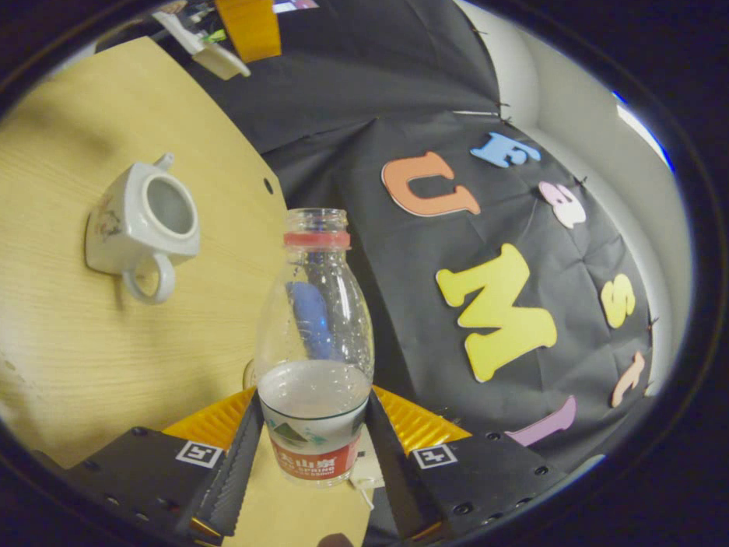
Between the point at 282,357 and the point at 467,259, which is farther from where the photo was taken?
the point at 467,259

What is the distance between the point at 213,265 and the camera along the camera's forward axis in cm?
22.2

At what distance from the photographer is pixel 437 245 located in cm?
72.0

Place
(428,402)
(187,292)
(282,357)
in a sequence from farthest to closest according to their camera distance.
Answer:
1. (428,402)
2. (187,292)
3. (282,357)

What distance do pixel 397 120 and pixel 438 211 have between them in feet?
1.427

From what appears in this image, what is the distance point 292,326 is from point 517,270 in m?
0.739

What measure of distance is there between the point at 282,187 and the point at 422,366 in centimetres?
70.3

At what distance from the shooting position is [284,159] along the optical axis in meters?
0.740

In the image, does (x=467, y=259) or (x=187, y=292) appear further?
(x=467, y=259)

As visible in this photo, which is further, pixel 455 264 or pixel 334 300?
pixel 455 264

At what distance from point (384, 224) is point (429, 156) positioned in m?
0.344

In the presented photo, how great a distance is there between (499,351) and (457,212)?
18.64 inches

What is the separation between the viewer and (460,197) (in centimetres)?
76.9

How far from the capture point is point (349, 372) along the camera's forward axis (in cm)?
10.7

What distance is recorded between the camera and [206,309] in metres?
0.183

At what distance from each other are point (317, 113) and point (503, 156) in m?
0.722

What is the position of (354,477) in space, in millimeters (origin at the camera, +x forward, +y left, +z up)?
(288, -8, -368)

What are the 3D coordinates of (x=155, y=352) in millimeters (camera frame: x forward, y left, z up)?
(110, 124, -52)

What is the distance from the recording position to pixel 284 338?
102mm

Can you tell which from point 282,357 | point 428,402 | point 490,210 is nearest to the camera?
point 282,357

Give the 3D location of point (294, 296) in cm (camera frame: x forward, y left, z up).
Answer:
(10.5, 2.9, -1.1)

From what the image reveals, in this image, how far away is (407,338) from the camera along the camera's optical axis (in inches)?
24.19

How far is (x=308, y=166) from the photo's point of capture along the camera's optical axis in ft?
2.445
